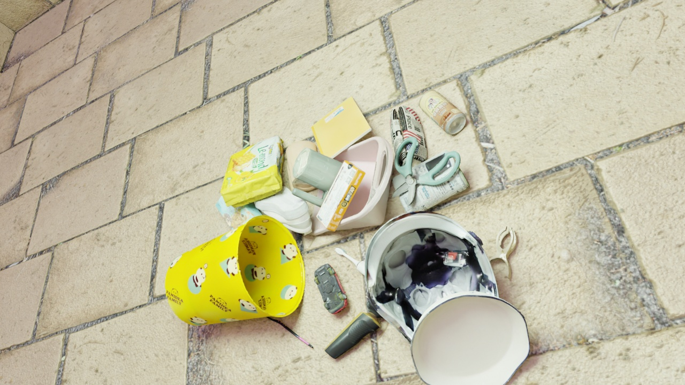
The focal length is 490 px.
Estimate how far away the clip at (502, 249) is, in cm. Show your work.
Opposite edges: (516, 232), (508, 277)
Physical size across the line of sight ~ 8.8 cm
Size in pixels = sqrt((516 - 508)**2 + (277 - 232)**2) = 46 px
Depth = focal length * physical size / size in pixels = 490 * 8.8 / 46 = 93.7 cm
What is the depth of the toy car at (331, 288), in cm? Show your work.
Opposite edges: (319, 266), (340, 311)
Physical size across the line of sight ~ 11.1 cm
Size in pixels = sqrt((340 - 319)**2 + (311 - 266)**2) = 50 px
Depth = focal length * physical size / size in pixels = 490 * 11.1 / 50 = 108.8 cm
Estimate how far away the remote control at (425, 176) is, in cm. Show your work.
Opposite edges: (394, 188), (460, 161)
Physical size across the line of sight ~ 16.4 cm
Size in pixels = sqrt((460 - 394)**2 + (188 - 161)**2) = 71 px
Depth = focal length * physical size / size in pixels = 490 * 16.4 / 71 = 113.2 cm
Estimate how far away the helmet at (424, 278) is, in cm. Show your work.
Opposite edges: (367, 300), (481, 242)
Physical size across the line of sight ~ 24.3 cm
Size in pixels = sqrt((481 - 367)**2 + (300 - 242)**2) = 128 px
Depth = focal length * physical size / size in pixels = 490 * 24.3 / 128 = 93.0 cm
